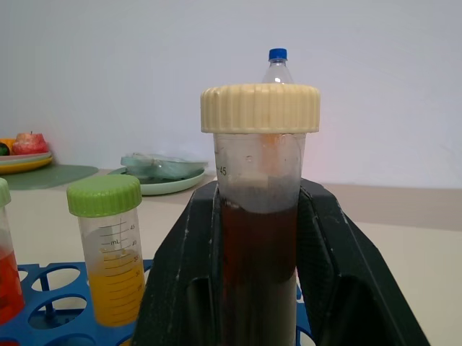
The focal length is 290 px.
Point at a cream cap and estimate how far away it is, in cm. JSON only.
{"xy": [260, 108], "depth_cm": 6.9}
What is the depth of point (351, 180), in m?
0.548
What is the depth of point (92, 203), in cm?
12.2
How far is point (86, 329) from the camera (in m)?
0.136
